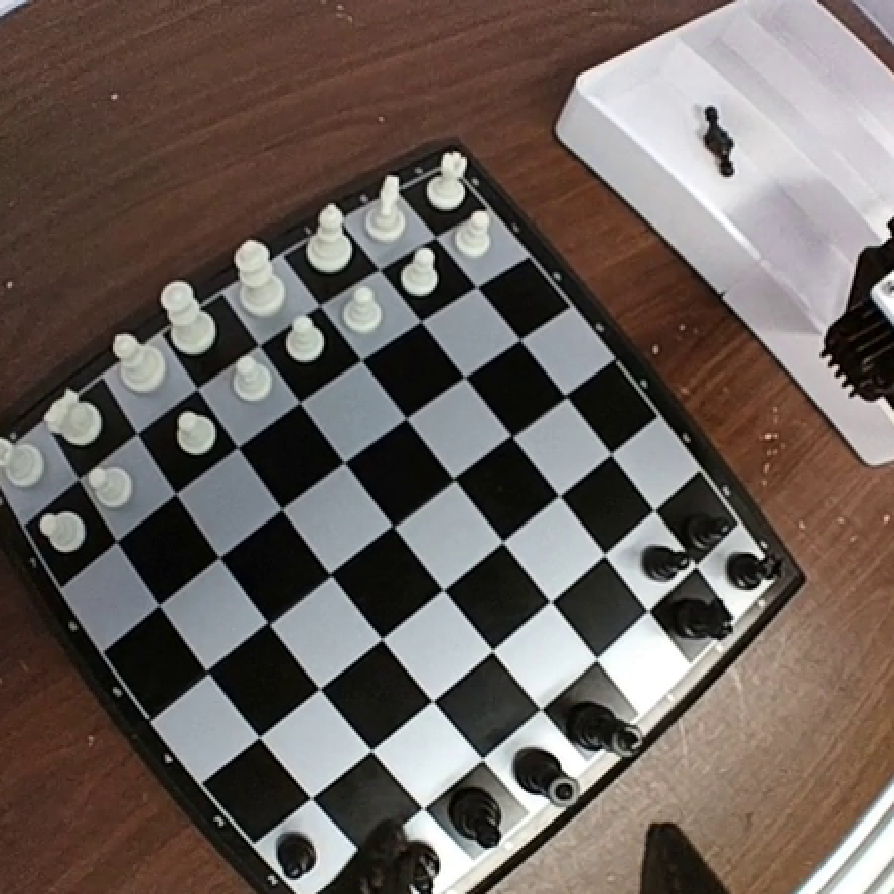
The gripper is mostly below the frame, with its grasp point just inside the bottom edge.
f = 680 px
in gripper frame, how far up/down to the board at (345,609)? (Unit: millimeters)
The TCP, moving up or down in the tool frame to center on the board at (345,609), needs to go 57 millimeters down.
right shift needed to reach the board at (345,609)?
no
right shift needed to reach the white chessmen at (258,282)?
no
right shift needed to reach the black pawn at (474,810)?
no
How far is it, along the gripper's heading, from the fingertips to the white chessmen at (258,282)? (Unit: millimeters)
That'd be 195 millimeters.
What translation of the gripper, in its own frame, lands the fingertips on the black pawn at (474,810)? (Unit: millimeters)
It's 21 millimeters to the left, 124 millimeters down and 112 millimeters forward in the gripper's frame.
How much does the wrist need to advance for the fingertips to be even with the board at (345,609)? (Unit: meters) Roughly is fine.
0.15 meters in the pointing direction.
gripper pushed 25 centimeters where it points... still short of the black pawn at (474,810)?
no
